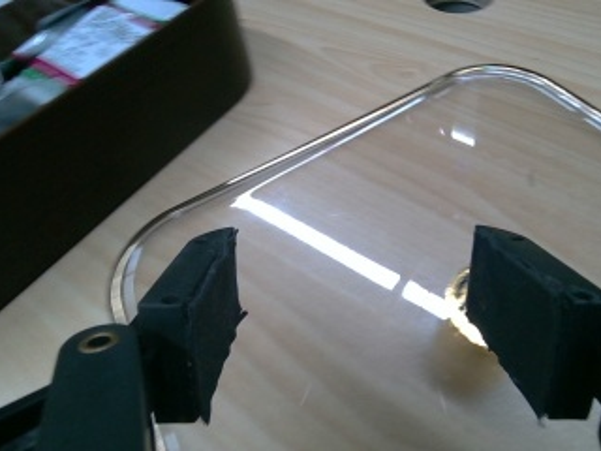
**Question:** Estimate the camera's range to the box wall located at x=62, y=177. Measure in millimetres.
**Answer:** 181 mm

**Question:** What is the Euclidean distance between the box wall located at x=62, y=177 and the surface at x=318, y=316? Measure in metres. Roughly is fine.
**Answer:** 0.13 m

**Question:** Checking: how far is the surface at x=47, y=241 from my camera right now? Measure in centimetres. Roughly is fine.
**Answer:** 19 cm

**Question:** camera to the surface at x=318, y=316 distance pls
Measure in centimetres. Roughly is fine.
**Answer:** 17 cm

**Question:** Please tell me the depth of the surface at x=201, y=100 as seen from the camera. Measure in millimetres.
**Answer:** 225 mm

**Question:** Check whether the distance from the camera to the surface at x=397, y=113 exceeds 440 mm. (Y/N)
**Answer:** N

